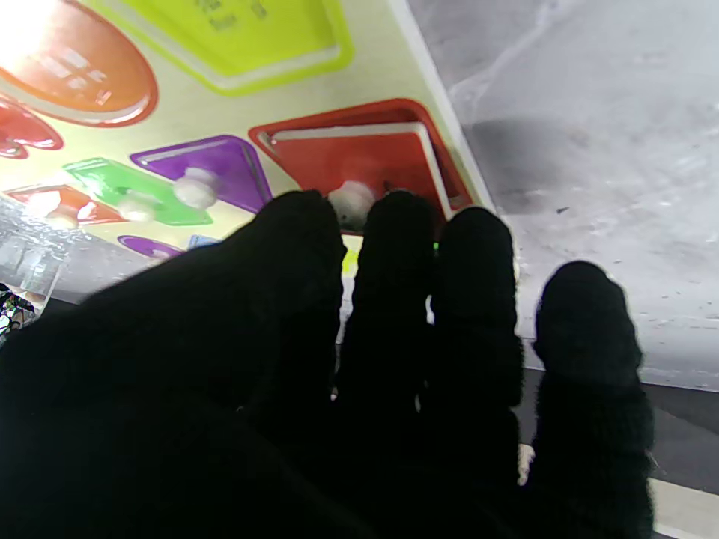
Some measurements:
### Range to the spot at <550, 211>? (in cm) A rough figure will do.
approx. 13 cm

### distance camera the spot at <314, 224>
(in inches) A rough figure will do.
approx. 4 in

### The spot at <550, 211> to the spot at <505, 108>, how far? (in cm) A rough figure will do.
approx. 5 cm

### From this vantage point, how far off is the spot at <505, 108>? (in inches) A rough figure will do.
approx. 4 in

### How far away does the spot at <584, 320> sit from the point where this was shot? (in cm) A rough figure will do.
approx. 10 cm

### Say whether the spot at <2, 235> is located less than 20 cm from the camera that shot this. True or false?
false

